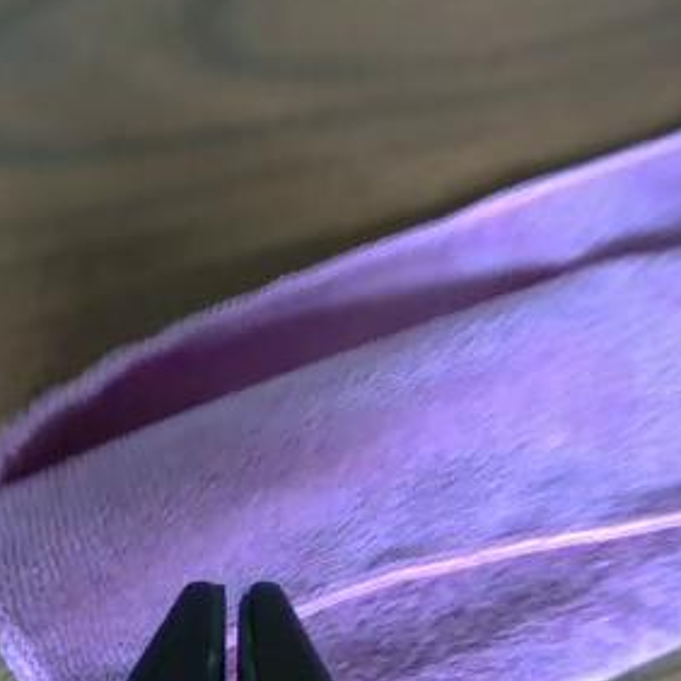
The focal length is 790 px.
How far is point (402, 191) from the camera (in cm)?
22.5
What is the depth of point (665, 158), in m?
0.23
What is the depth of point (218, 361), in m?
0.20
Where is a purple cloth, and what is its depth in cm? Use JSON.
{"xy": [556, 426], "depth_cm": 19.8}
